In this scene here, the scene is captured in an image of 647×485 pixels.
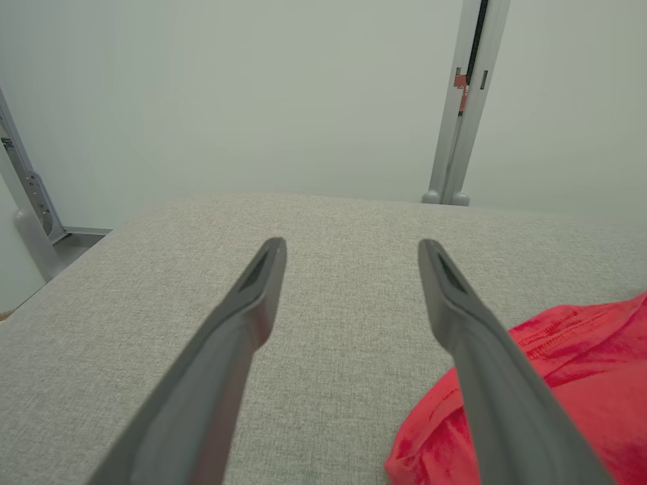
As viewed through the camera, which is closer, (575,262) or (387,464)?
(387,464)

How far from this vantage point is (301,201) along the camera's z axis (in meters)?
0.425

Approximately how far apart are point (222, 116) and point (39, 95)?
15.89 inches

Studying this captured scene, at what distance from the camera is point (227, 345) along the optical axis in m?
0.073

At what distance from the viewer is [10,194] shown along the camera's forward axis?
608 mm

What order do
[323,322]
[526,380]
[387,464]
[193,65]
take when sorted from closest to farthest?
[526,380], [387,464], [323,322], [193,65]

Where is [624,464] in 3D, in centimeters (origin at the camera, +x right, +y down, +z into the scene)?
(14.1, 10.5, 14.3)

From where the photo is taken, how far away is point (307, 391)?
0.659 ft

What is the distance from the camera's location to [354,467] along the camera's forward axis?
16.8 centimetres

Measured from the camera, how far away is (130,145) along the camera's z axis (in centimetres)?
74.9

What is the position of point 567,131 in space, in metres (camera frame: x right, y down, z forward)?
(0.502, -0.228, 0.635)

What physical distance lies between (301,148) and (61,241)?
71.5 centimetres

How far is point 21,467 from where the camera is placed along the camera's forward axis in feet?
0.565

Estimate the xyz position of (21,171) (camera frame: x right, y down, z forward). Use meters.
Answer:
(-0.740, -0.174, 0.809)

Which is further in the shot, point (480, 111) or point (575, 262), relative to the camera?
point (480, 111)

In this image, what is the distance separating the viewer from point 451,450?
0.162m

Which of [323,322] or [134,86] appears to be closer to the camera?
[323,322]

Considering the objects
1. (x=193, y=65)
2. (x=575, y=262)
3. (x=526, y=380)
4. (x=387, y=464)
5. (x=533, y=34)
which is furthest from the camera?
(x=193, y=65)

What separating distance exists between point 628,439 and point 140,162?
0.889 metres

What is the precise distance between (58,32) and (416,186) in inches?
31.32

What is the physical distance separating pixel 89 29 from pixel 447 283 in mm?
836

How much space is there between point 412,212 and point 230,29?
19.78 inches

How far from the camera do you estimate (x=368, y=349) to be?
22.3 cm
